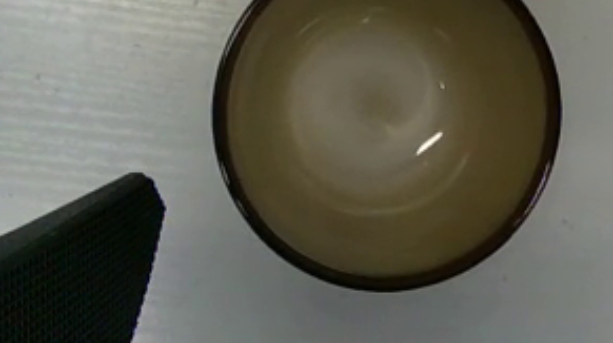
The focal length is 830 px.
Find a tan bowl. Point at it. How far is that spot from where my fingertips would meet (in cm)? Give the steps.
Where the fingertips would meet: pixel (391, 194), depth ≈ 14.9 cm
Tan bowl: pixel (388, 89), depth ≈ 31.0 cm
Forward = object depth - fingertip depth = 31.0 - 14.9 = 16.1 cm
Right of the fingertips ≈ -0.8 cm
Down from the fingertips ≈ -2.0 cm
Distance = √(forward² + right² + down²) = √(16.1² + (-0.8)² + (-2.0)²) = 16.2 cm
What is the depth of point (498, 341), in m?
0.33
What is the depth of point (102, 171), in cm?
29.6
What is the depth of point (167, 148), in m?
0.30
